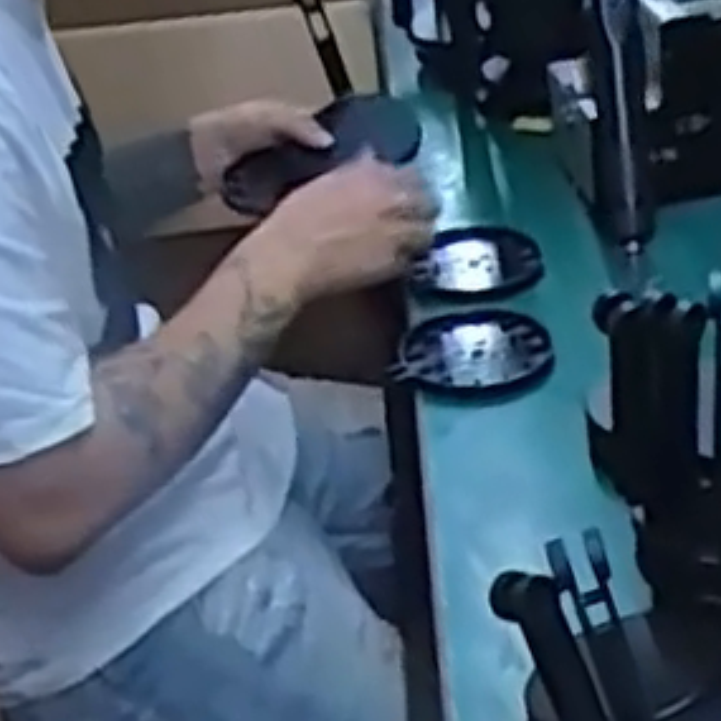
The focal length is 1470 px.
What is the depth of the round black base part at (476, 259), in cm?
105.8
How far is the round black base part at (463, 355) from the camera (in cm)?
97.0
